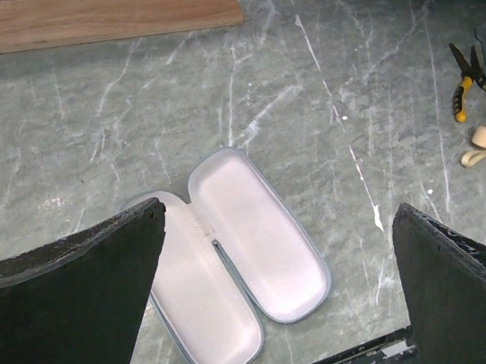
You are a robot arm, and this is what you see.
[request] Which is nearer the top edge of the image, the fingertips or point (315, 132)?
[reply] point (315, 132)
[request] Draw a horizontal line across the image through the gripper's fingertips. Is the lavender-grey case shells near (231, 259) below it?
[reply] yes
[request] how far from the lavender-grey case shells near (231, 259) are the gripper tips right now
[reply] approximately 25.6 centimetres
